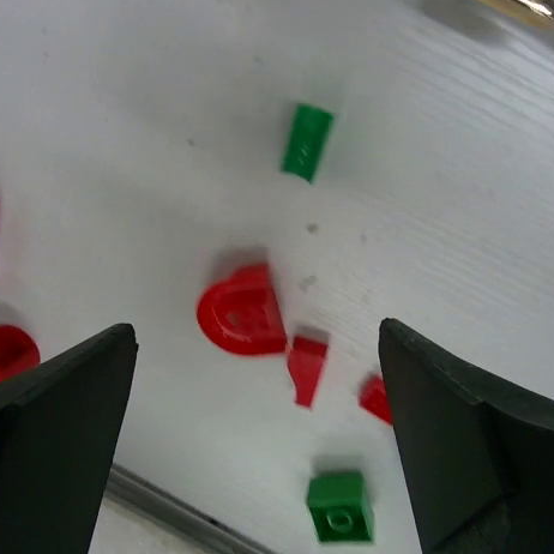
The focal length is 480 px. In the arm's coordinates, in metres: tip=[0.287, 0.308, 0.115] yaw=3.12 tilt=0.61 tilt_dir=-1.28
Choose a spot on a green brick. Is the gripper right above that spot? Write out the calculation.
Green brick: at (338, 503)
Spot straight below the gripper: (301, 255)
Gap right in the picture: about 0.023 m
Gap up in the picture: about -0.134 m
Picture right, in the arm's axes = (cos(yaw), sin(yaw)) = (cos(3.12), sin(3.12)) = (-1.000, 0.022)
Picture up, in the arm's axes = (-sin(yaw), cos(yaw)) = (-0.022, -1.000)
Move = gap right * picture right + gap up * picture up = 0.023 * (-1.000, 0.022) + (-0.134) * (-0.022, -1.000) = (-0.020, 0.135) m
New position = tip + move = (0.287, 0.308) + (-0.020, 0.135) = (0.267, 0.443) m
Distance to move = sqrt((-0.020)^2 + 0.135^2) = 0.136 m
Lined up (within 0.02 m)? 0.136 >= 0.02, so no
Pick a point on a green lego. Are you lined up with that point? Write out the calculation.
Green lego: at (312, 122)
Spot straight below the gripper: (301, 255)
Gap right in the picture: about 0.007 m
Gap up in the picture: about 0.062 m
Picture right, in the arm's axes = (cos(yaw), sin(yaw)) = (cos(3.12), sin(3.12)) = (-1.000, 0.022)
Picture up, in the arm's axes = (-sin(yaw), cos(yaw)) = (-0.022, -1.000)
Move = gap right * picture right + gap up * picture up = 0.007 * (-1.000, 0.022) + 0.062 * (-0.022, -1.000) = (-0.008, -0.062) m
New position = tip + move = (0.287, 0.308) + (-0.008, -0.062) = (0.279, 0.246) m
Distance to move = sqrt((-0.008)^2 + (-0.062)^2) = 0.063 m
Lined up (within 0.02 m)? 0.063 >= 0.02, so no
